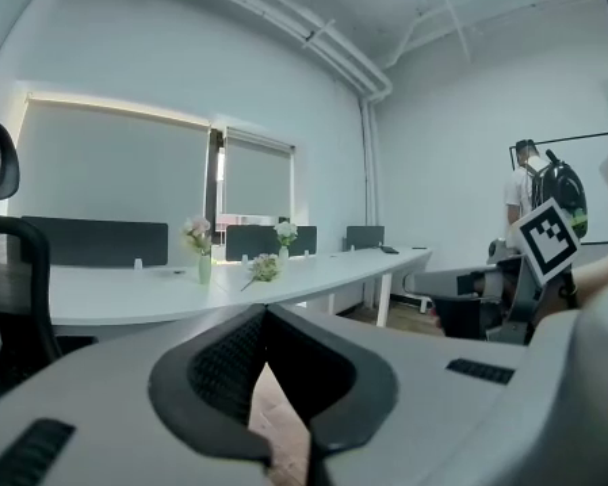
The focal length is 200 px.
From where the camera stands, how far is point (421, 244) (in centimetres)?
238.7

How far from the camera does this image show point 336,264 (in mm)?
1416

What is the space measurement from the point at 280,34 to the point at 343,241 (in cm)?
220.8

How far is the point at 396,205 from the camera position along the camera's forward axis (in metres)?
2.547

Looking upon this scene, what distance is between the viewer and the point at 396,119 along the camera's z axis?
2352 mm

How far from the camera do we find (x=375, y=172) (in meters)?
2.528

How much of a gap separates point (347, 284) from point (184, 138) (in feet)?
4.443

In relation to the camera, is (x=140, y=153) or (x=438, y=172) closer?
(x=140, y=153)

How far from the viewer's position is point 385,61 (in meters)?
1.966

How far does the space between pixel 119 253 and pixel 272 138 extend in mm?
1451

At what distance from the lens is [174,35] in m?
0.768

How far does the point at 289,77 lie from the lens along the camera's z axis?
1519 millimetres

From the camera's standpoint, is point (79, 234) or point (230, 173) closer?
point (79, 234)

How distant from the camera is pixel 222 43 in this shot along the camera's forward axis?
1.029 meters

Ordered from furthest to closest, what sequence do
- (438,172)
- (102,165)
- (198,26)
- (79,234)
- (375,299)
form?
(375,299) → (438,172) → (198,26) → (102,165) → (79,234)

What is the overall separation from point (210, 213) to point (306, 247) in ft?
2.617

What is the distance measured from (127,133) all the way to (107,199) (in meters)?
0.431

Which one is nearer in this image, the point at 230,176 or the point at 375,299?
the point at 230,176

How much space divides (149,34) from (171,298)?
1627 mm

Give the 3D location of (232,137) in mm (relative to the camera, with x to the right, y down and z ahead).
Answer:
(-536, -811, 1366)

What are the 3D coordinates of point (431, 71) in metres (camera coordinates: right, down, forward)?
(1.724, -2.027, 1.897)

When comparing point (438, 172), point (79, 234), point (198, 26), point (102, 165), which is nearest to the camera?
point (79, 234)

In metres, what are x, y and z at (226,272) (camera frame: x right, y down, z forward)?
(-0.404, 0.168, 1.044)
